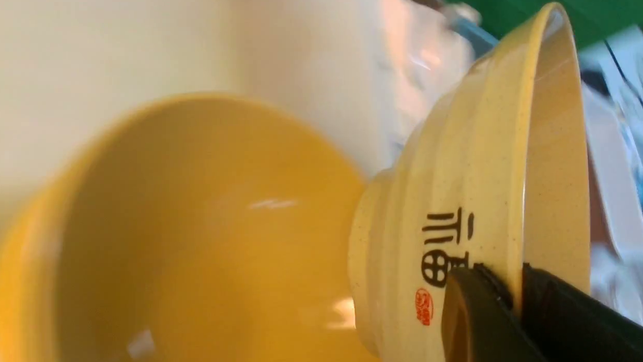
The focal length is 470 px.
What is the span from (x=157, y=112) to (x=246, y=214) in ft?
0.302

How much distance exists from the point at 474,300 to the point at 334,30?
1.146 ft

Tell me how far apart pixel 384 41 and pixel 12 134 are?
304 millimetres

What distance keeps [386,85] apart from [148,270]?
27.2cm

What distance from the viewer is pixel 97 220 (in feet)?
0.936

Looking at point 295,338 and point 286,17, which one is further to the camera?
point 286,17

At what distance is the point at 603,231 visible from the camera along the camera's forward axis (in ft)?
2.730

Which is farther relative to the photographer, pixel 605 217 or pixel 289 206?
pixel 605 217

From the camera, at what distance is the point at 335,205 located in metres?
0.289

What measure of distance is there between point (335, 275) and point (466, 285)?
0.612 feet

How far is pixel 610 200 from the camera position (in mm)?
863

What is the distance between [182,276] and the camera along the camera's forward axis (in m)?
0.259

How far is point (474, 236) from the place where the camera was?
0.130 meters

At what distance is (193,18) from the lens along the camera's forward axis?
0.365 m

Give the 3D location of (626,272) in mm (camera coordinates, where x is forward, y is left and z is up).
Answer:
(878, -573, -173)

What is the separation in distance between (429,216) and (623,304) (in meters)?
0.926

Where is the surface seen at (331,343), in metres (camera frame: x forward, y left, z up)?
(0.277, -0.006, -0.097)

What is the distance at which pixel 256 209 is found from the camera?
0.931ft

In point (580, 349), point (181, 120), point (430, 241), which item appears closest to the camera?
point (580, 349)

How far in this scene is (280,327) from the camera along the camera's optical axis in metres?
0.281

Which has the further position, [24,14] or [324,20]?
[324,20]

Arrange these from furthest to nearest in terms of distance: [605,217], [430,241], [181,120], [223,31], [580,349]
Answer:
[605,217] → [223,31] → [181,120] → [430,241] → [580,349]

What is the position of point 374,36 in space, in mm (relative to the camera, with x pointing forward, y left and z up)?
(425, -48, 131)
